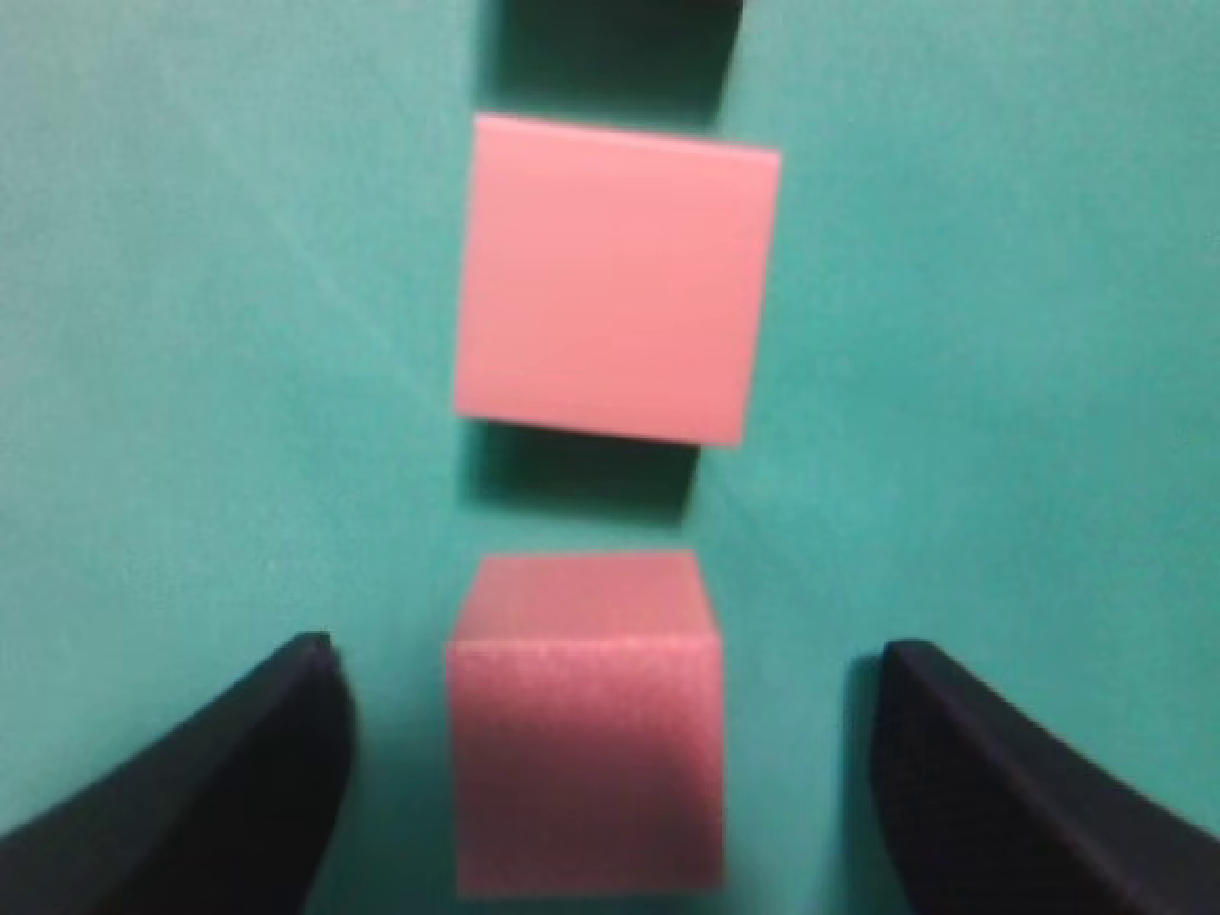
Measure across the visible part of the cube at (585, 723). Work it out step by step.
Real size ≈ 2.9 cm
Opposite edges: (451, 727), (720, 721)
Apparent size = √((720 - 451)² + (727 - 721)²) = 269 px
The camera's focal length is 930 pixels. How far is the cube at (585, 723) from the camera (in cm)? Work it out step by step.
Distance = focal length · real size / apparent size = 930 · 2.9 / 269 = 10.0 cm
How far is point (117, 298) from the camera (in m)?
0.122
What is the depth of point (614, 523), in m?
0.127
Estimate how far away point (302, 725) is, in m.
0.102
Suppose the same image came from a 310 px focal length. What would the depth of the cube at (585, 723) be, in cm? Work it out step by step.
Distance = focal length · real size / apparent size = 310 · 2.9 / 269 = 3.3 cm
